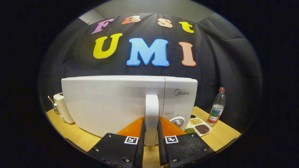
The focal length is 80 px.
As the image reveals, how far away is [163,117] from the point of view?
13.9 cm

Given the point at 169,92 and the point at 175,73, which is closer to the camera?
the point at 169,92

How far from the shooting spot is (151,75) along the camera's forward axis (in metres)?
0.595

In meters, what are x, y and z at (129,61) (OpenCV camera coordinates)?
(-0.180, -0.238, 0.565)

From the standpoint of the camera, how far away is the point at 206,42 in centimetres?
56.1

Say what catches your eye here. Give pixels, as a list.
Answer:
- wooden table [224,137]

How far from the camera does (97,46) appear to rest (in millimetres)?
508

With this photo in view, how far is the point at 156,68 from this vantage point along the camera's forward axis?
1.944 ft

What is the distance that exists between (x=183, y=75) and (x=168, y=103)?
56.3 centimetres

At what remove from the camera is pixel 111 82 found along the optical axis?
4.73 inches

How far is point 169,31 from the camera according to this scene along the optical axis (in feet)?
1.866

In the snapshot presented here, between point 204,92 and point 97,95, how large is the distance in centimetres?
80.3

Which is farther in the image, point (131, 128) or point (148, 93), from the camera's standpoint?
point (148, 93)

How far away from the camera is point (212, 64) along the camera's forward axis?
0.572 meters

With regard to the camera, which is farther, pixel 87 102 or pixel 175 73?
pixel 175 73

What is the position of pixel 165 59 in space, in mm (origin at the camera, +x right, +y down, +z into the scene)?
(112, -258, 591)

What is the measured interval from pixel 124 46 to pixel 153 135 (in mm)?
709

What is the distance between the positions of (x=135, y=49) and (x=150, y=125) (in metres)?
0.641
